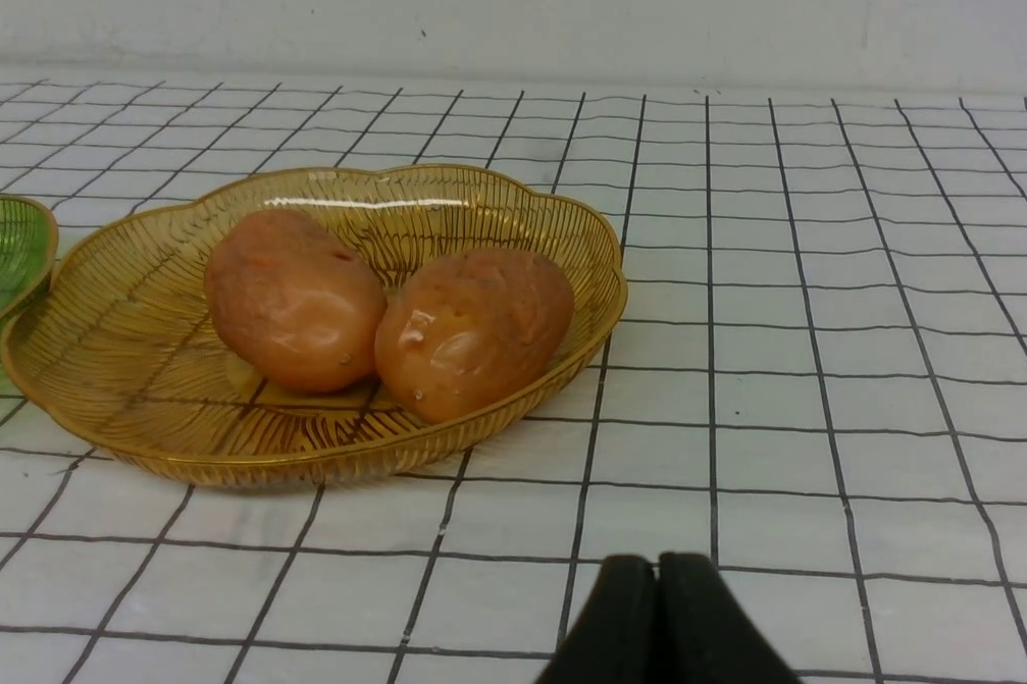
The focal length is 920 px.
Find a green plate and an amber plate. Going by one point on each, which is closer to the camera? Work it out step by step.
Green plate: at (6, 227), depth ≈ 46.1 cm
Amber plate: at (114, 358), depth ≈ 40.3 cm
Comparison: 40.3 < 46.1
Closer: amber plate
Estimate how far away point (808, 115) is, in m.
0.688
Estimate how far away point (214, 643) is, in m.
0.288
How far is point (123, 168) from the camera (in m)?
0.604
